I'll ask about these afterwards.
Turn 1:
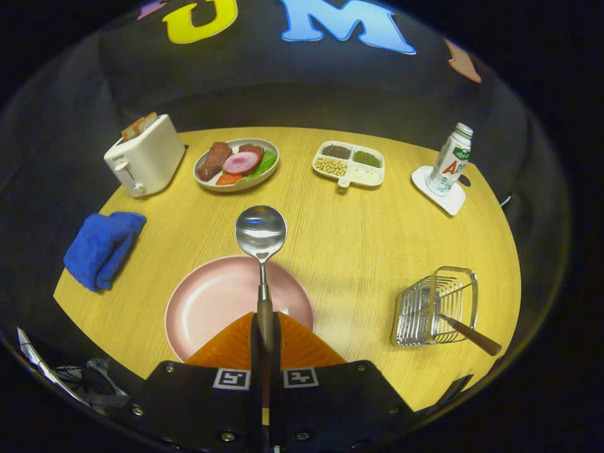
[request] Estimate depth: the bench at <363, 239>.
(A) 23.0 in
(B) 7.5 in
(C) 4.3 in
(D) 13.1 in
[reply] (D)
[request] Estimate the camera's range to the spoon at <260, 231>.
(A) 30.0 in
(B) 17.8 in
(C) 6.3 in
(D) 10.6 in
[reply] (C)
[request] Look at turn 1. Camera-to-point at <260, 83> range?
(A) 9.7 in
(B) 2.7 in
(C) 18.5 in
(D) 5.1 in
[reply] (C)
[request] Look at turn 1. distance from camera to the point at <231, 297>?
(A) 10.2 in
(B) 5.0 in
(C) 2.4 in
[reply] (A)
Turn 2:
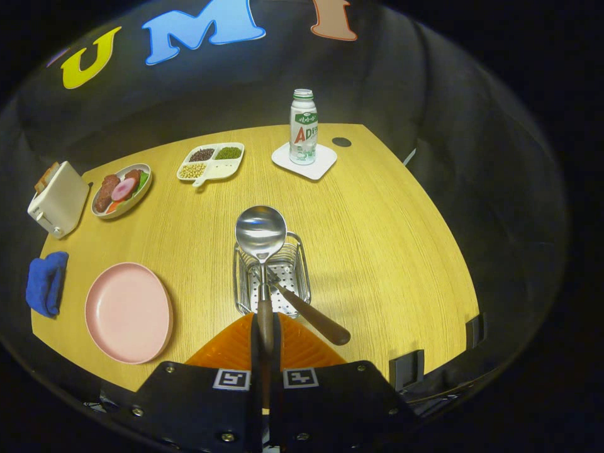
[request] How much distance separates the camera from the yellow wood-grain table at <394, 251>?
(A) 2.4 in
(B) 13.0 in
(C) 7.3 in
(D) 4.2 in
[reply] (B)
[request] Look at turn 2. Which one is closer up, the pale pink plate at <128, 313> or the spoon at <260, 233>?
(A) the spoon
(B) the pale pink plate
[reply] (A)
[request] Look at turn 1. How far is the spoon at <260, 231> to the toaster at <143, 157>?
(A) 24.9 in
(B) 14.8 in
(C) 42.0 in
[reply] (B)
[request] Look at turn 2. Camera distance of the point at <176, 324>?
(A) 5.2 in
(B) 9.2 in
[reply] (B)
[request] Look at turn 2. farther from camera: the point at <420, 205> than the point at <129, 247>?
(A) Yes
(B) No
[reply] (A)
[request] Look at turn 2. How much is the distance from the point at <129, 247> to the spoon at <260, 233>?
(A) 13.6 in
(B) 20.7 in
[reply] (A)
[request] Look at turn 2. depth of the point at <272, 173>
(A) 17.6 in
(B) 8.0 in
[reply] (A)
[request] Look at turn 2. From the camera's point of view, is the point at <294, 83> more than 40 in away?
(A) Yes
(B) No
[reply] (B)
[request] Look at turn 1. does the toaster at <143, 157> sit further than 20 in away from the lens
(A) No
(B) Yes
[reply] (A)
